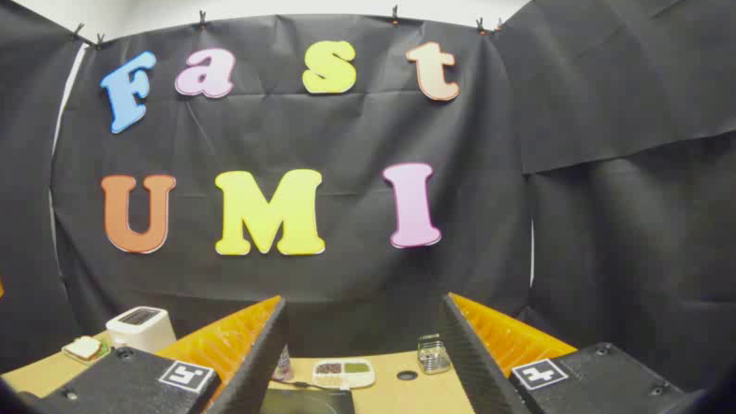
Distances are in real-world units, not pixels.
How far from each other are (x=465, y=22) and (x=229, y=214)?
4.591 ft

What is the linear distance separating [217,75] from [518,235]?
4.240ft

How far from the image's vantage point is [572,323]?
709mm

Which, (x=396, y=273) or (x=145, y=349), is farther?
(x=396, y=273)

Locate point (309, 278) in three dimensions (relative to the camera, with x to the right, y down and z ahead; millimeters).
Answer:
(-185, 259, 915)

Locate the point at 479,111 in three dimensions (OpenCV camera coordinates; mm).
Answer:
(425, -401, 1023)

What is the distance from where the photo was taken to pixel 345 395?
0.531m

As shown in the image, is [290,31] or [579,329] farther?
[290,31]

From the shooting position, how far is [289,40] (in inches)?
38.90

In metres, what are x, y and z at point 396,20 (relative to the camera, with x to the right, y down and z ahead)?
(0.136, -0.921, 1.065)

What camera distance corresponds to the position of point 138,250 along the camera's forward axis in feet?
2.560

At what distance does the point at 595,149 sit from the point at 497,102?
489 mm

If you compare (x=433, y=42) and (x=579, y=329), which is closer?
(x=579, y=329)

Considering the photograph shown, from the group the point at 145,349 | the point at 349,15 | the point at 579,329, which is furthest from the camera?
the point at 349,15

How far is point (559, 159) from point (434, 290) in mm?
634

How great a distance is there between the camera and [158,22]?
0.931 m

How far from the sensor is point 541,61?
2.682ft

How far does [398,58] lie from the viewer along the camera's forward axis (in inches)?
40.57

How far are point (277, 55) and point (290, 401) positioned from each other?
124.4 centimetres

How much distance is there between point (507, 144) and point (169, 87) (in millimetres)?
1298

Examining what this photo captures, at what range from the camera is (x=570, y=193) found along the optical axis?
773 millimetres

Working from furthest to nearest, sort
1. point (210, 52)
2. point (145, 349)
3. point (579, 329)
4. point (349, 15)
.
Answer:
point (349, 15), point (210, 52), point (579, 329), point (145, 349)

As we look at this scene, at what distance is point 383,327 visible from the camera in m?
0.929
